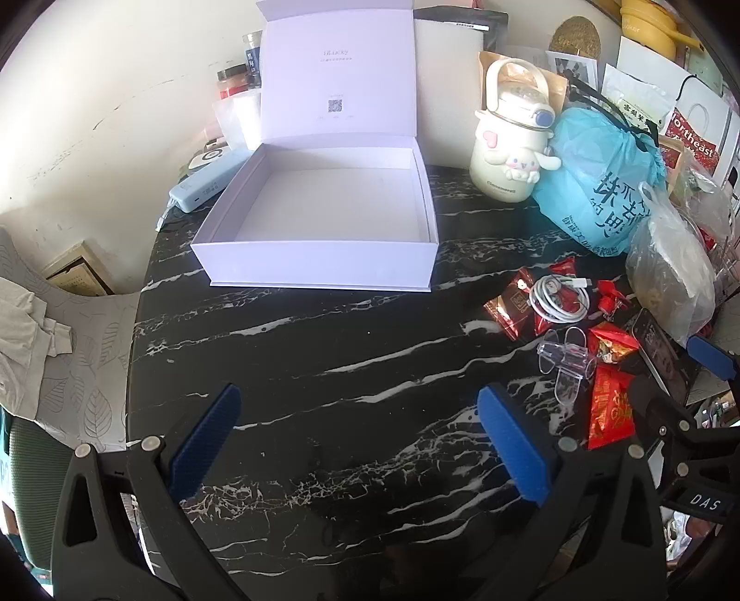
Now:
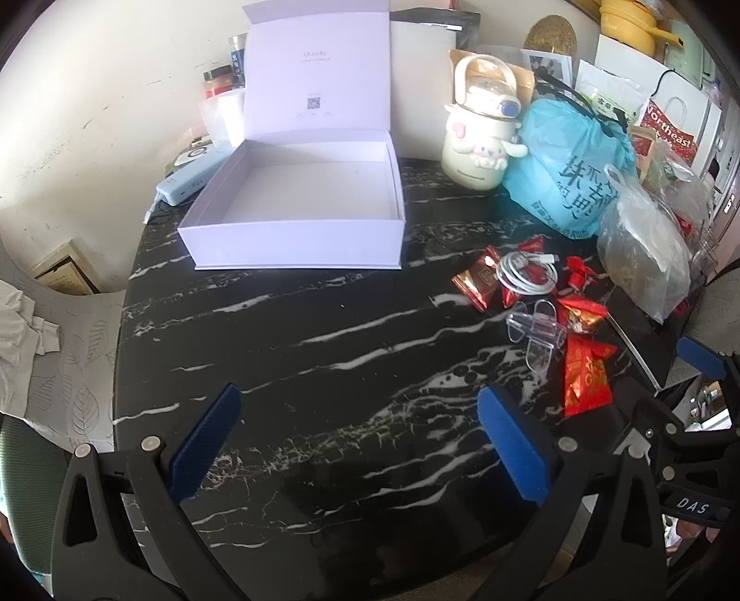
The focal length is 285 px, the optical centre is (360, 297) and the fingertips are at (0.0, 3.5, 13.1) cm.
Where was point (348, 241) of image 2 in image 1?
[375, 264]
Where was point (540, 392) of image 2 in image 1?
[566, 425]
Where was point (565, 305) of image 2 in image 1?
[597, 335]
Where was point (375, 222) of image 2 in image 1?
[404, 244]
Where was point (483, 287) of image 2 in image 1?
[515, 314]
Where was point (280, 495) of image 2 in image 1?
[301, 529]
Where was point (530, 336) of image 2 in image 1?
[560, 366]
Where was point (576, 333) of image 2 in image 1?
[604, 363]
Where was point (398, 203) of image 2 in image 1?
[429, 222]
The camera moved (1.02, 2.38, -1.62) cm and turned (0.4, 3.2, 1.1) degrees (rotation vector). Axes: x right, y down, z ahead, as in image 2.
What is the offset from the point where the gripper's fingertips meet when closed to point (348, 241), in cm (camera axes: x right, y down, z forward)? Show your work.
In image 1: (375, 264)
Lens distortion: small
Corrected for the turn = (375, 264) rotated by (-0.4, -3.2, -1.1) degrees = (358, 266)
Parallax in y = 266 − 241 = 25 px
Pixels from centre = 266 − 297 = -31 px
Depth = (focal length × move down − pixels from centre × move ahead) / parallax = (285 × 2.38 − (-31) × (-1.62)) / 25 = (678.3 − 50.22) / 25 = 628.08 / 25 = 25.1 cm
Right of the camera = (x − centre x) × depth / focal length = (348 − 360) × 25.1 / 285 = -1.1 cm
Down from the camera = (y − centre y) × depth / focal length = (241 − 297) × 25.1 / 285 = -4.9 cm
From the fingertips = (right, down, depth) − fingertips = (-1.1, -4.9, 25.1) − (0.0, 3.5, 13.1) = (-1.1, -8.4, 12.0) cm
Between the fingers? no
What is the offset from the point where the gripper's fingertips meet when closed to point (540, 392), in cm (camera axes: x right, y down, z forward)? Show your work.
In image 1: (566, 425)
Lens distortion: too large to triangulate
Depth by eye ≈ 20.0 cm
Right of the camera ≈ 15.6 cm
Down from the camera ≈ 8.3 cm
From the fingertips = (right, down, depth) − fingertips = (15.6, 8.3, 20.0) − (0.0, 3.5, 13.1) = (15.6, 4.8, 6.9) cm
Between the fingers? no
